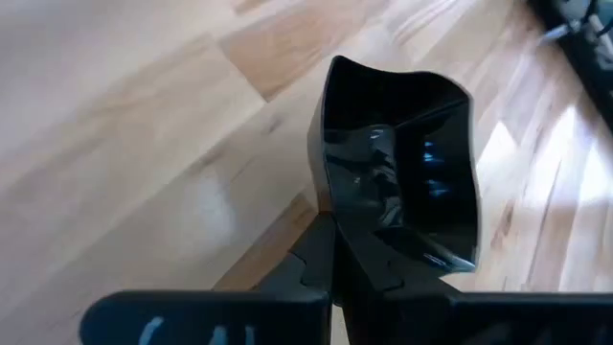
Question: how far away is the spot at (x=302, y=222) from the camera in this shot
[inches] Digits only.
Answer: 5.6

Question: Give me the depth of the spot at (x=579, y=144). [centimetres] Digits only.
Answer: 32.0

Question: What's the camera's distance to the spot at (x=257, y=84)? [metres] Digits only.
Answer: 0.144

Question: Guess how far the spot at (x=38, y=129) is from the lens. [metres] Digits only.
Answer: 0.100

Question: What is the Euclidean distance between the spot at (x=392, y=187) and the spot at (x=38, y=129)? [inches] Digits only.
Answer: 5.2

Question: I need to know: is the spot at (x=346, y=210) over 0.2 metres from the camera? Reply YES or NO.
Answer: NO.

